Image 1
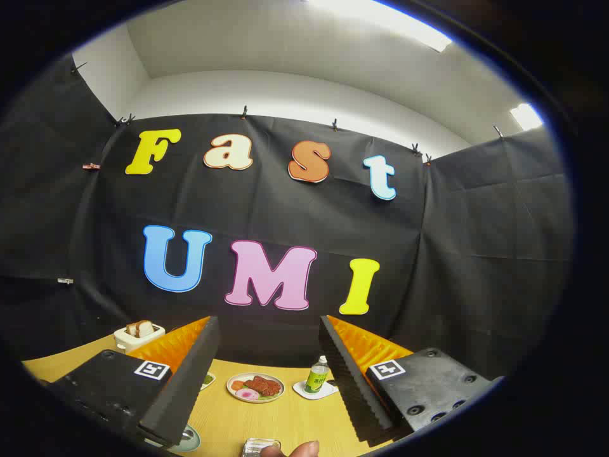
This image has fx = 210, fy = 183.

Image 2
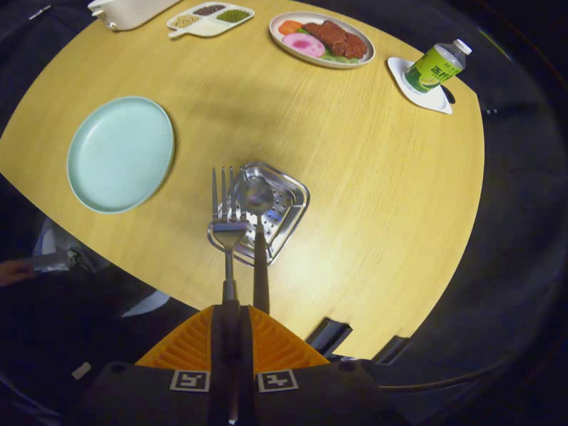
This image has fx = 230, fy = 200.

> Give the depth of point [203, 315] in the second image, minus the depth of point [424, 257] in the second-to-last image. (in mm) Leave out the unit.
-796
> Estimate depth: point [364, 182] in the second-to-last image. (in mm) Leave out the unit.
915
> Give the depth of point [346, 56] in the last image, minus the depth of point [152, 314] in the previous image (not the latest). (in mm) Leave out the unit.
-367
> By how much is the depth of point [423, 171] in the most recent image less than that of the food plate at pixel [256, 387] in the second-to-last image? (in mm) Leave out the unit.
148
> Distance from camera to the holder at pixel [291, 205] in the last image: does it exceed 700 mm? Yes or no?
no
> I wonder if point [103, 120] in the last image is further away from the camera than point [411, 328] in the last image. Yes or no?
no
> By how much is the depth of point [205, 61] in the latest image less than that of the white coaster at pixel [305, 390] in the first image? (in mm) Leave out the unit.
186
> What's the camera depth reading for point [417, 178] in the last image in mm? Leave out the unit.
334
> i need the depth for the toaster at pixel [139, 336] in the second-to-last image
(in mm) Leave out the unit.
456
